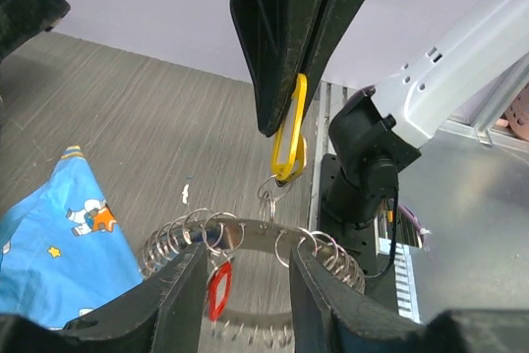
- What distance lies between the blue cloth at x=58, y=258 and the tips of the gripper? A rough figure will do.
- It measures 26 cm.
